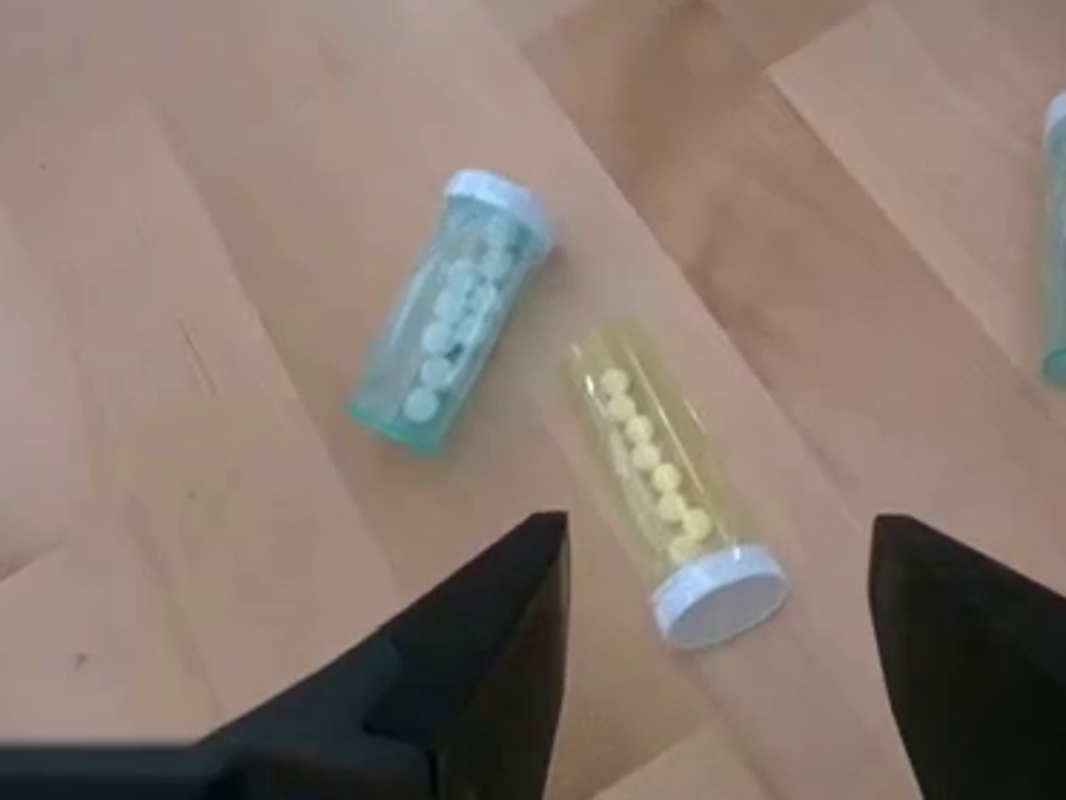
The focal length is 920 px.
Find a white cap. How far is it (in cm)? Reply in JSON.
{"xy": [717, 594], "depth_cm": 18.2}
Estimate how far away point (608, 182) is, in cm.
23.3
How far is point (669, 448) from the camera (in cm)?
20.7
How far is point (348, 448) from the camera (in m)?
0.217
